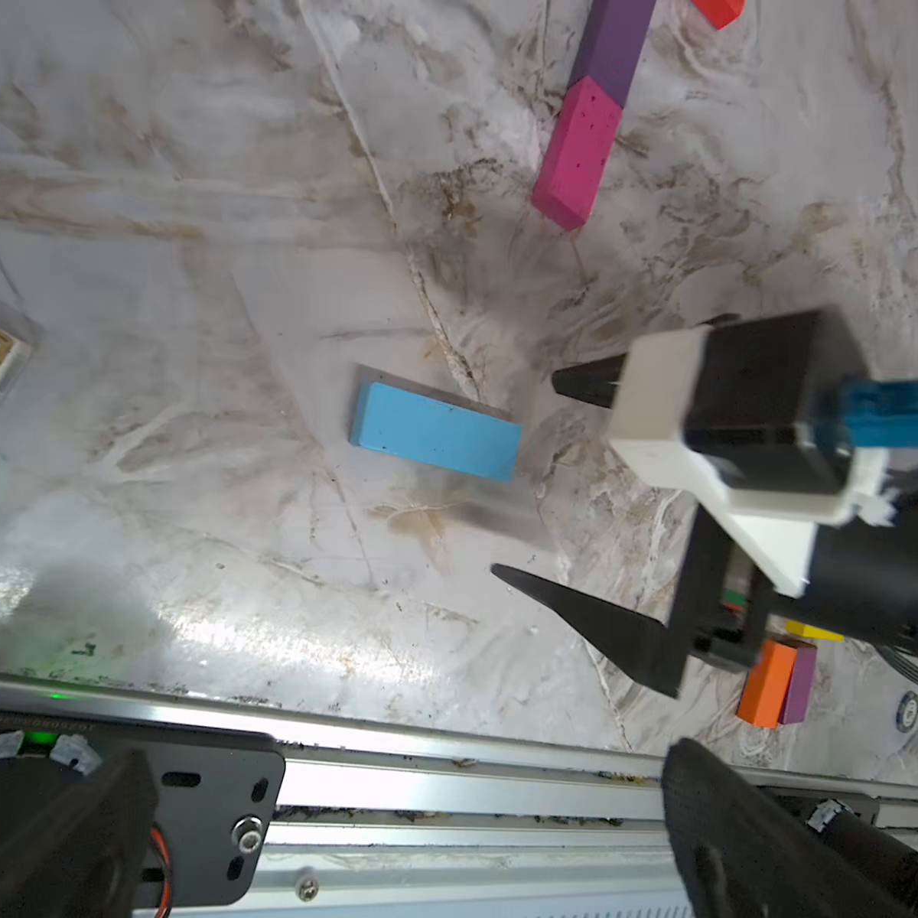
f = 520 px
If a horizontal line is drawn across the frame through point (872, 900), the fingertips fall above it.
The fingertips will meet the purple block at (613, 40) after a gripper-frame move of 10.7 cm to the right, 15.6 cm up and 27.0 cm forward.
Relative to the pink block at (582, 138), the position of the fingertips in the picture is lower.
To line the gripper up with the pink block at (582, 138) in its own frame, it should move 9.0 cm to the right and 11.3 cm up.
